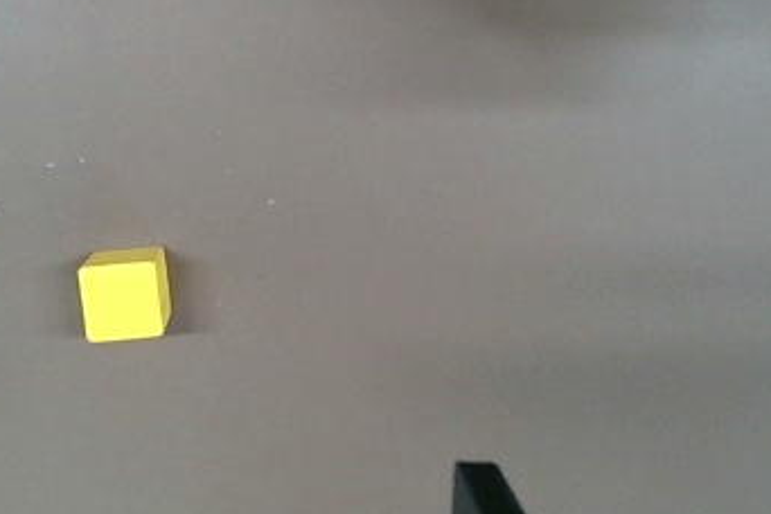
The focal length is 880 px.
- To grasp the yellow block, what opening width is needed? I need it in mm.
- 54 mm
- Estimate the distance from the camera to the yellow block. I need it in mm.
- 550 mm
